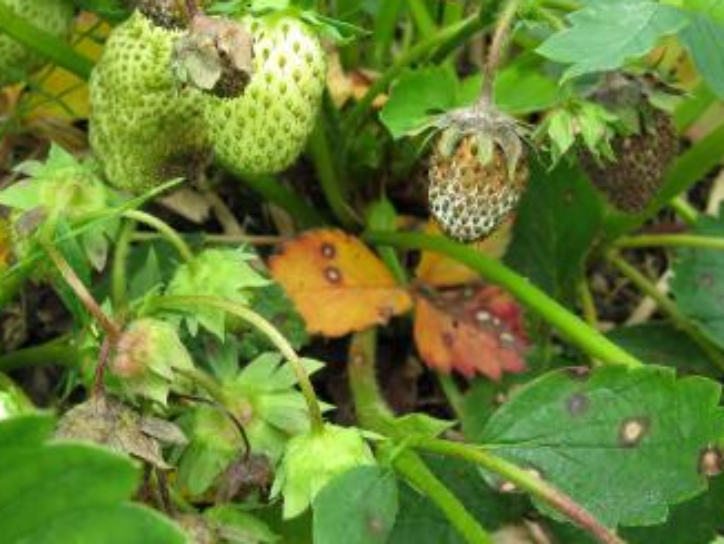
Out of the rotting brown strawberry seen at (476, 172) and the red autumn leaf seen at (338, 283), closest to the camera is the rotting brown strawberry.
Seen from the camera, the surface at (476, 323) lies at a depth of 18 inches.
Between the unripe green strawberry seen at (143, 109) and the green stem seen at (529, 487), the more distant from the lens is the unripe green strawberry.
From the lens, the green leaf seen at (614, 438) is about 15 inches away.
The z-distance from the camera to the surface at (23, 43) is 17 inches.
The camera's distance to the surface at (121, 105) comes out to 16 inches.
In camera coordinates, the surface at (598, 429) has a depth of 15 inches.
